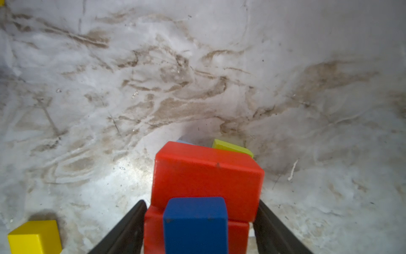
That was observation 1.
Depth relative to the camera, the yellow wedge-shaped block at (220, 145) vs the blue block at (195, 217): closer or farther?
farther
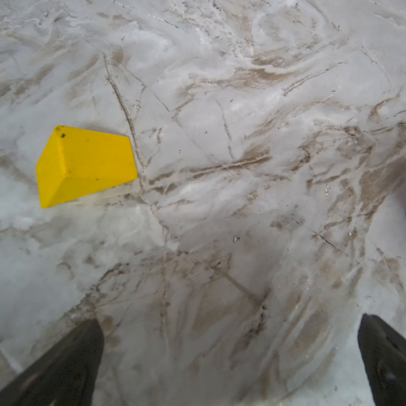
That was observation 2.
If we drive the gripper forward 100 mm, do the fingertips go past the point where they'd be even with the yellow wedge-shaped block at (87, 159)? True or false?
true
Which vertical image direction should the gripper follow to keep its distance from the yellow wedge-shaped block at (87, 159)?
down
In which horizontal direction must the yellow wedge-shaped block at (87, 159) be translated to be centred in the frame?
right
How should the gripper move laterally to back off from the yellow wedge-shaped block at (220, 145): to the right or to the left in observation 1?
left
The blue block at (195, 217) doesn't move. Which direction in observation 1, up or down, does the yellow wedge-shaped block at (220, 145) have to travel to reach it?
down
